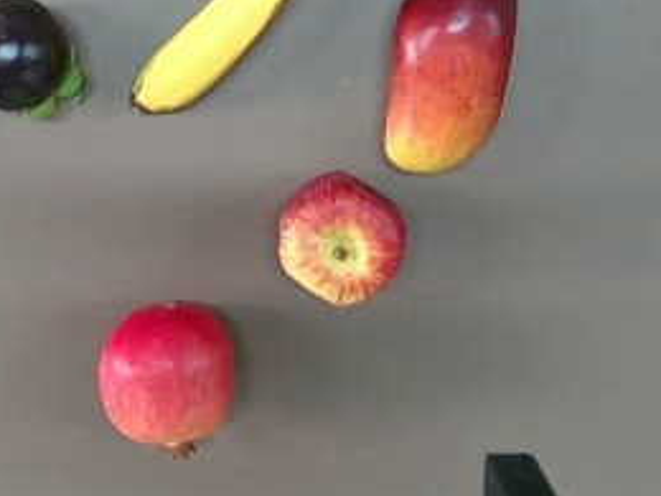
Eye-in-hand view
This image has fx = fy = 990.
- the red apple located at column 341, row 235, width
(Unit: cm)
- ~6.8 cm
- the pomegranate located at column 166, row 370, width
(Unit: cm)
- ~7.2 cm
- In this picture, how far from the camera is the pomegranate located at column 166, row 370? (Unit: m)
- ~0.521 m
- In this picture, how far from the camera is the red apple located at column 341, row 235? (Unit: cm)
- ~51.7 cm
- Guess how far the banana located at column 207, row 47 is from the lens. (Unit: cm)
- ~52.7 cm
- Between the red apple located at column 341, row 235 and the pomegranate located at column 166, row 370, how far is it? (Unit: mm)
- ~117 mm
